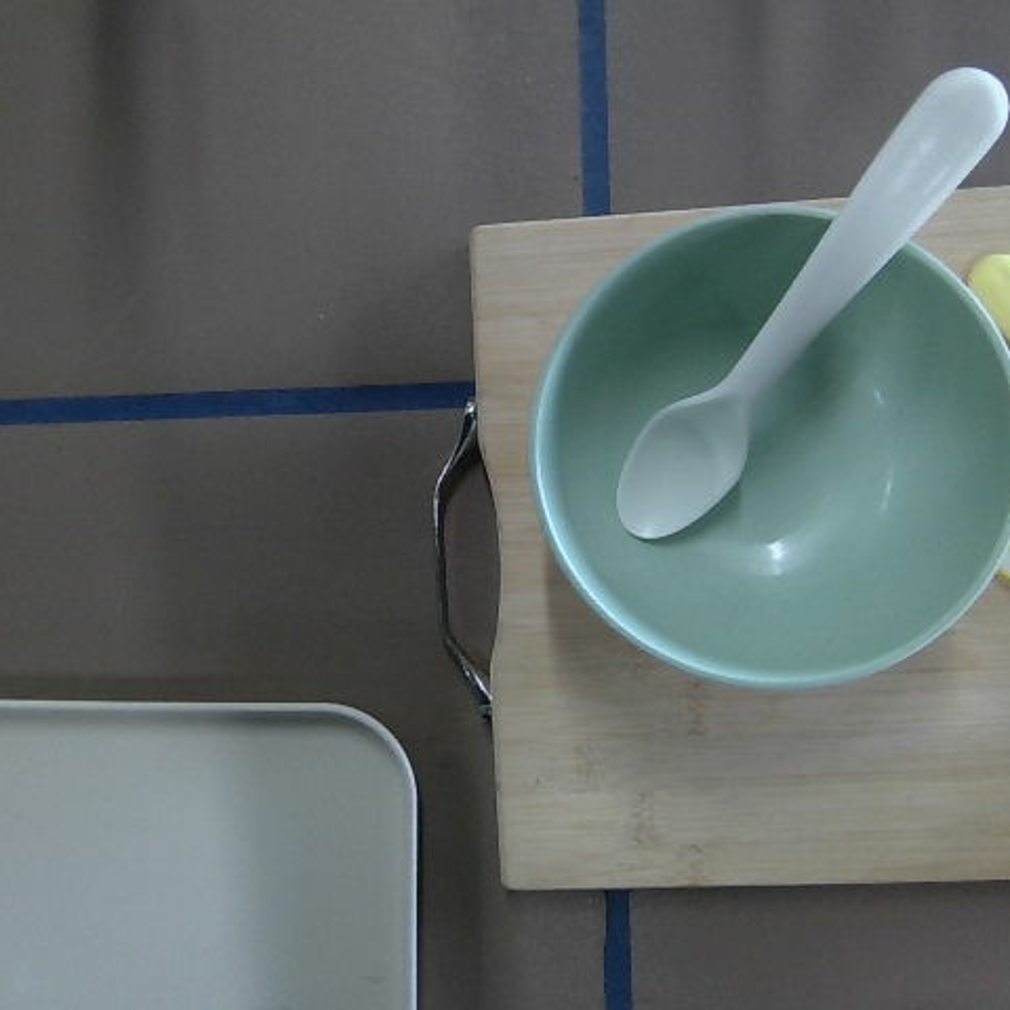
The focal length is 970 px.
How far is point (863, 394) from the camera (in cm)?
30.8
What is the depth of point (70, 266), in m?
0.377
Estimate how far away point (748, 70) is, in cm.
36.0
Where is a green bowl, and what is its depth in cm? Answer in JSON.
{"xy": [861, 535], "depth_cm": 30.4}
